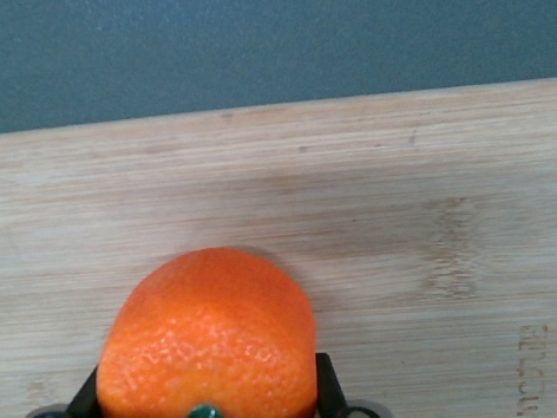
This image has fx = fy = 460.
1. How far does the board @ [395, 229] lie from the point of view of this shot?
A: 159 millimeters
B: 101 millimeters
A
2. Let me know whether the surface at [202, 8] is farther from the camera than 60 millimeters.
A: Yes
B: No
A
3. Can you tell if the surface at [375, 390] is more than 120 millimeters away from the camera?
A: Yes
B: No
A
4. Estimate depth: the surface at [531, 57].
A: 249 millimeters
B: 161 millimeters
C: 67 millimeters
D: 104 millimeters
B
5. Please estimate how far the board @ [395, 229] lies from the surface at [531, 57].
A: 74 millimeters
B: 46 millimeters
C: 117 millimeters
A
